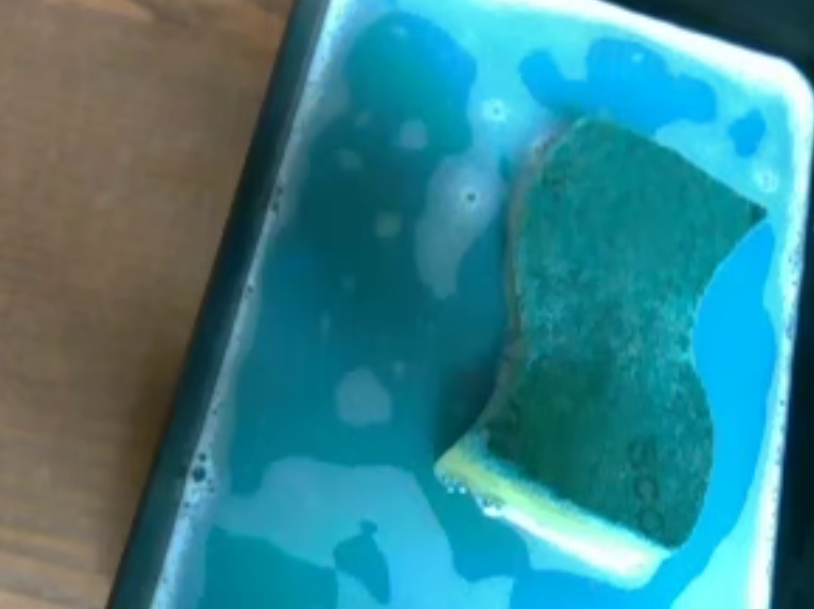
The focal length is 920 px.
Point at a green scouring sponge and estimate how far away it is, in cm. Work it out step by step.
Location: (584, 452)
Edge pixels: (552, 542), (666, 146)
Span in the image = √((666 - 552)² + (542 - 146)²) = 412 px
Real span ≈ 11.9 cm
Depth = focal length · real span / span in the image = 920 · 11.9 / 412 = 26.6 cm
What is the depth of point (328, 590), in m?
0.246
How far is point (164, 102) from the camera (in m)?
0.278
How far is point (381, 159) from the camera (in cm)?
28.1
